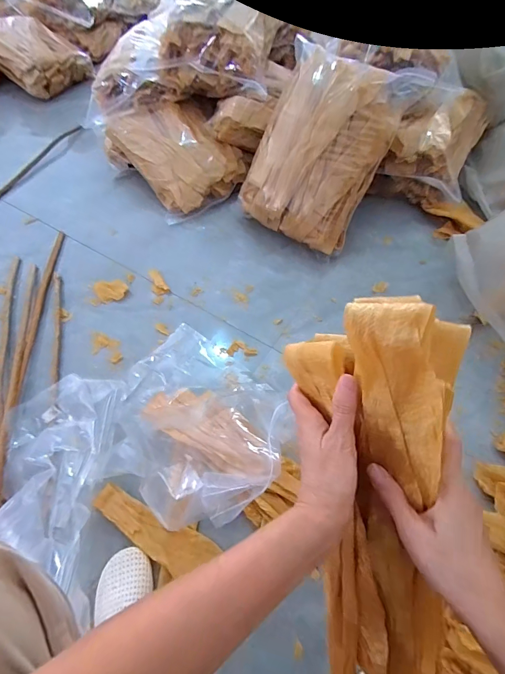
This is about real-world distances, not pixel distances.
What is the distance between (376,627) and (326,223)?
31.96 inches

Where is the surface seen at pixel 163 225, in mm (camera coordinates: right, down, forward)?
(-272, -341, 1114)

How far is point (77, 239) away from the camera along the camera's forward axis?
107.9 centimetres

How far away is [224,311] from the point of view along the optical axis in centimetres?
95.2

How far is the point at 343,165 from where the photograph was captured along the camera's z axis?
88.8cm

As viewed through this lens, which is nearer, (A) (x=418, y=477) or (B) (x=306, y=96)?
(A) (x=418, y=477)

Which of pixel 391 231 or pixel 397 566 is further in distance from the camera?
pixel 391 231

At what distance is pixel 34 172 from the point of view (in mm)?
1329

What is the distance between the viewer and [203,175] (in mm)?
1074

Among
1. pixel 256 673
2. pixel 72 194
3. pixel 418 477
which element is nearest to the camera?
pixel 418 477

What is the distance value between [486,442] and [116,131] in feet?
4.300

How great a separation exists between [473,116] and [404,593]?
1258 mm

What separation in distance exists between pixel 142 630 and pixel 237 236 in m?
0.956

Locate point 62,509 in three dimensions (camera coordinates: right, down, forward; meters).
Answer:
(-0.321, 0.291, 0.615)

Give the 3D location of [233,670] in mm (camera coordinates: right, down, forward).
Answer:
(-29, 519, 569)

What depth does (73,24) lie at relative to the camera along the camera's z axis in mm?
1582

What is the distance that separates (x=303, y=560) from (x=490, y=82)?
138.0 centimetres

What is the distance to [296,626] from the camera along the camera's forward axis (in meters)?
0.602

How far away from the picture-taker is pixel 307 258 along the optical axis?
1.002 meters

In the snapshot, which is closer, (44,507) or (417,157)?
(44,507)

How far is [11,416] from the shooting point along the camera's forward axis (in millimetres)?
793

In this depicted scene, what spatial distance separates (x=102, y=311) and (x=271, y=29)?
93.3 cm

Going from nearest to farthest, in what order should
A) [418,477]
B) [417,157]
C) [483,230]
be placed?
[418,477]
[483,230]
[417,157]
